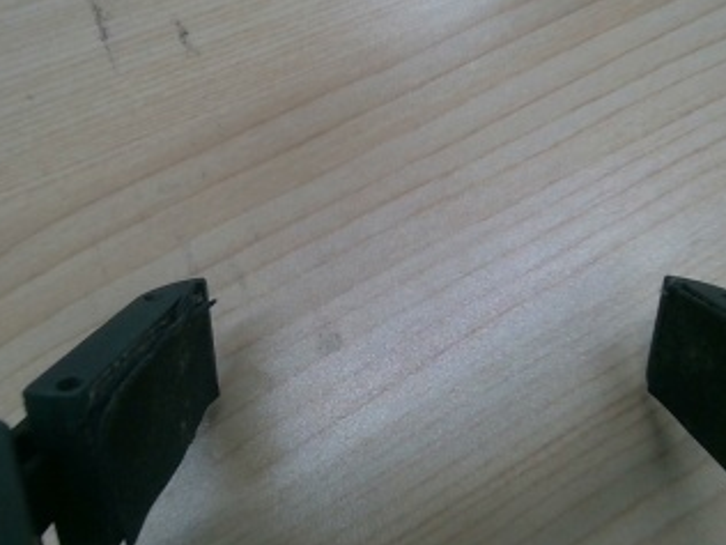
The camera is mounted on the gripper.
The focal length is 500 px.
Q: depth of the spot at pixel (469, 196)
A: 118 mm.
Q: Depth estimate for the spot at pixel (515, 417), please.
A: 98 mm.
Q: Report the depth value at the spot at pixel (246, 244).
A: 116 mm.
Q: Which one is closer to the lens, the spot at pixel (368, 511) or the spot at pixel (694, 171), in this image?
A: The spot at pixel (368, 511).
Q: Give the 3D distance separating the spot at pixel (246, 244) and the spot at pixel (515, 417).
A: 70 mm.
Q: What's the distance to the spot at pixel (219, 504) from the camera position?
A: 95 mm.
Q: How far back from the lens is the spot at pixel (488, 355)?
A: 103 mm.
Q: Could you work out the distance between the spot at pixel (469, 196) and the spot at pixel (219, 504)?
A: 85 mm.
